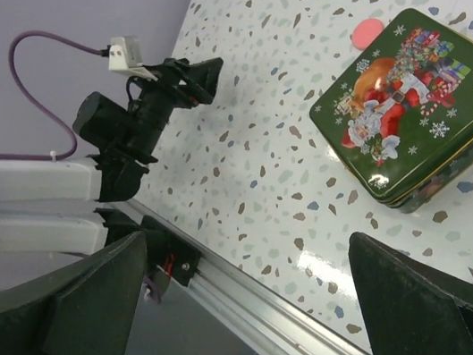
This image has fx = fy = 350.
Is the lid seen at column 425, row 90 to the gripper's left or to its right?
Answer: Pretty sure it's right.
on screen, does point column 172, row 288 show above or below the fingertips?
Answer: In the picture, point column 172, row 288 is below the fingertips.
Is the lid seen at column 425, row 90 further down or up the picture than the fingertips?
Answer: The lid seen at column 425, row 90 is further up in the picture.
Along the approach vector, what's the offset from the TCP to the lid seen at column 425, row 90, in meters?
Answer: Approximately 0.233 meters.
